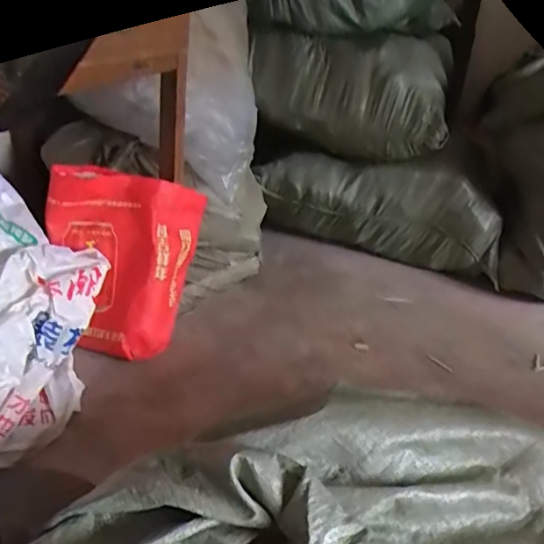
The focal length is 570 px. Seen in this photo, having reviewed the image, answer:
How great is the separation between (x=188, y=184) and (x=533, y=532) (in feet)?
3.11

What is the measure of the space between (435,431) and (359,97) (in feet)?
3.39

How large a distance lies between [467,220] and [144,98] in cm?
96.9

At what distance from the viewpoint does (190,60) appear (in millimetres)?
1190

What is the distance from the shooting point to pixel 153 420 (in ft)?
3.81

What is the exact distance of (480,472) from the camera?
2.918 feet

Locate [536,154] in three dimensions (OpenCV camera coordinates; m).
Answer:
(0.746, -0.330, 1.597)

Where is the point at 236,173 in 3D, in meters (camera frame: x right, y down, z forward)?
(-0.086, -0.239, 1.369)

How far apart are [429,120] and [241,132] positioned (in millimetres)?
543

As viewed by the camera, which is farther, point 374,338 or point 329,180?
point 329,180

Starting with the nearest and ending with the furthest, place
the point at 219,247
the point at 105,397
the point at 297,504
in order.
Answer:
the point at 297,504 → the point at 105,397 → the point at 219,247

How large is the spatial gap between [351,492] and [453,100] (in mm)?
1891

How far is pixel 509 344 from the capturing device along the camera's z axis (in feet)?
4.89

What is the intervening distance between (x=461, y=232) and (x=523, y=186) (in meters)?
0.23

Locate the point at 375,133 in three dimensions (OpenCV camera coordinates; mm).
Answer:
(301, -403, 1652)

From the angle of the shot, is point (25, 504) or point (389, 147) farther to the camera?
point (389, 147)

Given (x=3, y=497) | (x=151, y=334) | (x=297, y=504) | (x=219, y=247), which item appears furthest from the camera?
(x=219, y=247)

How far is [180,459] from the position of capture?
77.9 cm

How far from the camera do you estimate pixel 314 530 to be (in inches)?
26.83

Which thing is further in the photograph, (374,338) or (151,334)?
(374,338)

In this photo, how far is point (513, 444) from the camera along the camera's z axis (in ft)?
2.95

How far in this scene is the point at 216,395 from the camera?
3.938 ft

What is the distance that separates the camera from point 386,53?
5.043 ft
